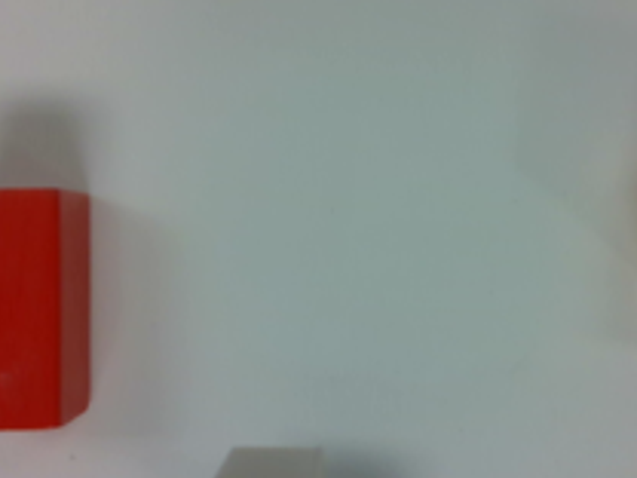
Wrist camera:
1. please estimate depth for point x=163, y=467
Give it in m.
0.263 m.
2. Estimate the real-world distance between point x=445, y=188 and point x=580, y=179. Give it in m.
0.037 m.
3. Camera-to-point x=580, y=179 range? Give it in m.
0.255 m.
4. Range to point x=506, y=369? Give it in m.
0.257 m.
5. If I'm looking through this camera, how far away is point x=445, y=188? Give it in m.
0.258 m.
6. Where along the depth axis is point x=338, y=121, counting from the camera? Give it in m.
0.259 m.
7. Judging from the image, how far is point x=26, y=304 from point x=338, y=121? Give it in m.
0.094 m.
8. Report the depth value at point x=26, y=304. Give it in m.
0.238 m.
